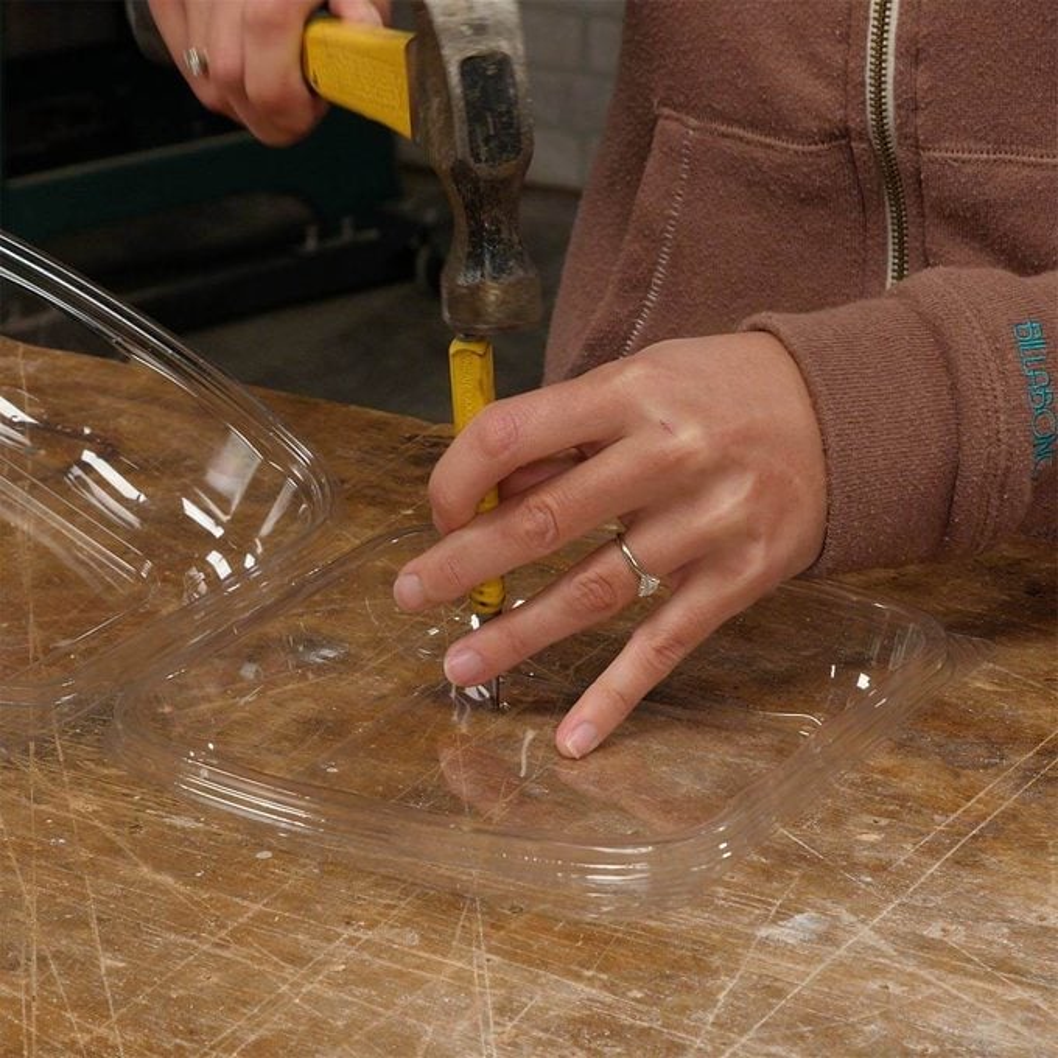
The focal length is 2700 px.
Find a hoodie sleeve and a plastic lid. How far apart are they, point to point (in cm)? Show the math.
Hoodie sleeve: at (932, 414), depth ≈ 75.2 cm
Plastic lid: at (500, 778), depth ≈ 71.2 cm
Difference across the image ≈ 15.5 cm
Depth difference = 75.2 - 71.2 = 4.0 cm
Distance = sqrt(difference across the image^2 + depth difference^2) = sqrt(15.5^2 + 4.0^2) = 16.0 cm
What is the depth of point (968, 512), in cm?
76.1
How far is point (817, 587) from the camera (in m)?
0.818
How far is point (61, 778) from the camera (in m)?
0.716
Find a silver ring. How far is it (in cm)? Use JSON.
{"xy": [638, 570], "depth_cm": 73.3}
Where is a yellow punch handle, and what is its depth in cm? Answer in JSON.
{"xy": [464, 408], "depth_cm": 73.9}
